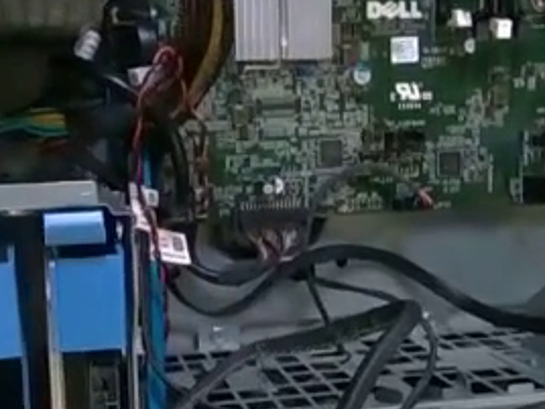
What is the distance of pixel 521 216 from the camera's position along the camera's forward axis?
428mm

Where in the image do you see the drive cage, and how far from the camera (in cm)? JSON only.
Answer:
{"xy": [464, 365], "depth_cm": 35.9}

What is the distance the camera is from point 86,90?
33.2cm

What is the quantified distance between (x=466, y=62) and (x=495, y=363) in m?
0.138

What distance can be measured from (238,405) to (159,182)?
9.2 cm

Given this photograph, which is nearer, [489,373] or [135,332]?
[135,332]

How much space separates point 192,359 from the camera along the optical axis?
14.38 inches

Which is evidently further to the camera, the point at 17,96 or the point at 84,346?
the point at 17,96

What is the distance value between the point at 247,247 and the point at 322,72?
86 millimetres

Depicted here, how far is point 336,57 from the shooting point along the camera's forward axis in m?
0.375

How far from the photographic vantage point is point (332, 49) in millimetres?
368

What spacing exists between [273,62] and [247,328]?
0.411ft

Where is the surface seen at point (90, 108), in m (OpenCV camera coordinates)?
(-0.068, -0.036, 0.295)

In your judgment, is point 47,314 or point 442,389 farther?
point 442,389

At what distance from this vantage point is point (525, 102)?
0.408m

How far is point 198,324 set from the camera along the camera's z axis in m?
0.381

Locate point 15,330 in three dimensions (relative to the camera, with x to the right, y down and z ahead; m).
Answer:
(-0.071, 0.035, 0.213)

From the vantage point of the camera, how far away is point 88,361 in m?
0.225
